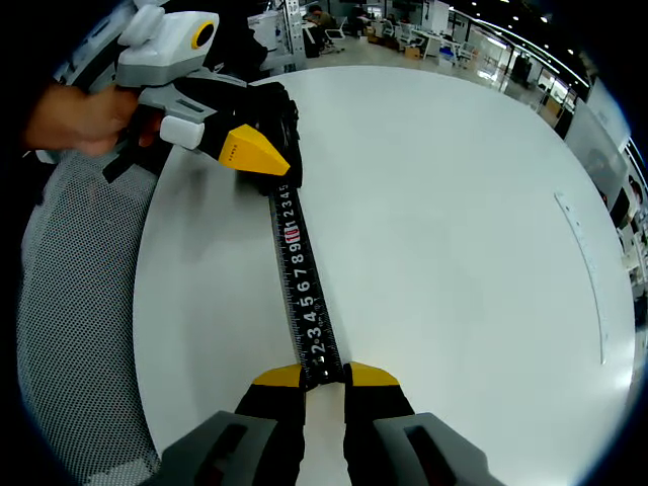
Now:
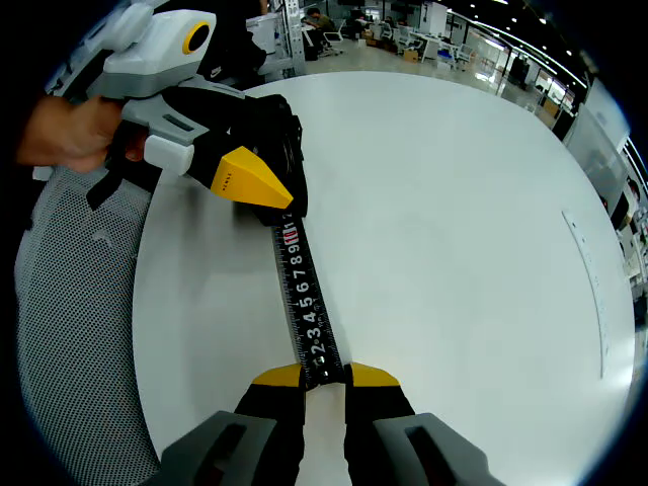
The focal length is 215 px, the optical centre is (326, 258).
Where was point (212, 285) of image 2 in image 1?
[211, 251]
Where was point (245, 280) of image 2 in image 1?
[243, 246]
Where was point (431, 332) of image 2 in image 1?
[419, 296]
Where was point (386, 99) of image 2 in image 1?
[381, 92]
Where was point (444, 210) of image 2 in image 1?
[432, 186]
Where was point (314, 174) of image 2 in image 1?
[310, 155]
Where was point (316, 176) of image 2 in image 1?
[312, 156]
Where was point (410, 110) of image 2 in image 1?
[404, 101]
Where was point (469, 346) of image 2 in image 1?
[458, 313]
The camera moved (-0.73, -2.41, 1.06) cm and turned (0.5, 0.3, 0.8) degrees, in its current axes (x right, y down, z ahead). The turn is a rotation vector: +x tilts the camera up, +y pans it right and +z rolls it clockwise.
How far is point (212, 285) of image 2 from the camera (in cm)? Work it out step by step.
In image 1: (211, 251)
Lens distortion: too large to triangulate
Depth ≈ 15.1 cm
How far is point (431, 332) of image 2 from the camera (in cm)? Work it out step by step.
In image 1: (419, 296)
Lens distortion: too large to triangulate
Depth ≈ 12.8 cm
